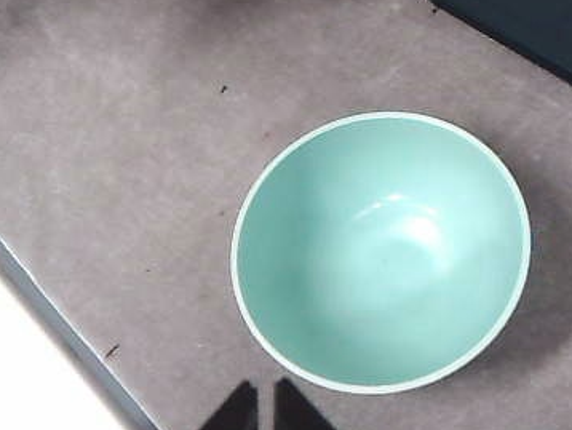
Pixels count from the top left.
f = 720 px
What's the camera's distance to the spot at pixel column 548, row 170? About 33.8 cm
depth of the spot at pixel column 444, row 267 About 33.4 cm
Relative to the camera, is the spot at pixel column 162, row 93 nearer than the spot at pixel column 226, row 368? No
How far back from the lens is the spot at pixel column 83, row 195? About 41.2 cm
